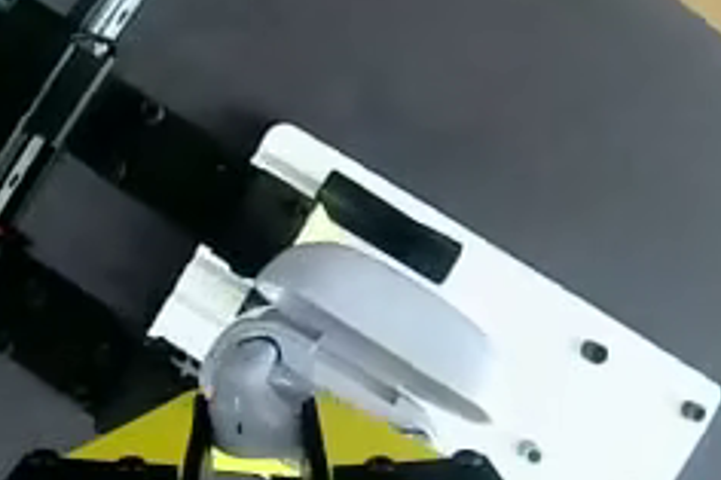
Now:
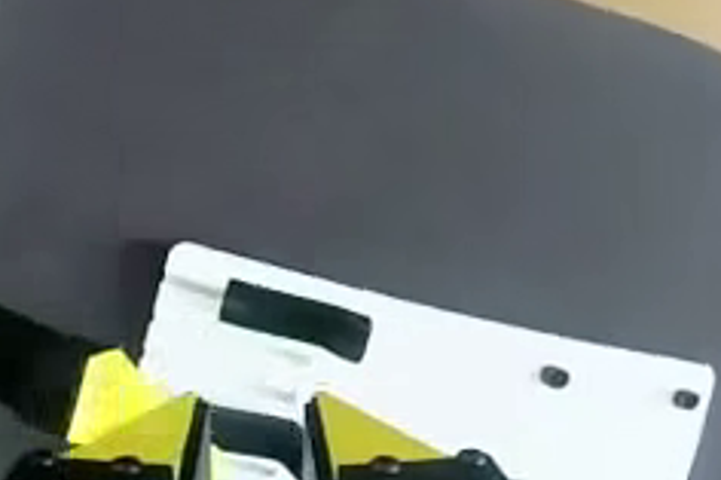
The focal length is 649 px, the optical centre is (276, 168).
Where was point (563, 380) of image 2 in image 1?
[601, 358]
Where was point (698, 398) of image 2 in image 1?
[703, 414]
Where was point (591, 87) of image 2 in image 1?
[691, 95]
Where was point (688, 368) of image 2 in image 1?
[703, 383]
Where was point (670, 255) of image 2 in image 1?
[717, 271]
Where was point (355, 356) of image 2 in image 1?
[437, 276]
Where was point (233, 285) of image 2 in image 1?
[334, 178]
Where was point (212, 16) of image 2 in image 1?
out of view
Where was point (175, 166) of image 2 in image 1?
[294, 49]
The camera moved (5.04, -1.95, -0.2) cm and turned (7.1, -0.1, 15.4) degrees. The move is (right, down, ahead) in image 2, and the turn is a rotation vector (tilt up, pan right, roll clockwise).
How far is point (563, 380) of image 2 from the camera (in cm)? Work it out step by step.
Same point in image 1: (601, 358)
Lens distortion: too large to triangulate
Estimated depth ≈ 28.1 cm
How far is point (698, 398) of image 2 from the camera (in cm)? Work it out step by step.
Same point in image 1: (703, 414)
Lens distortion: too large to triangulate
Estimated depth ≈ 27.2 cm
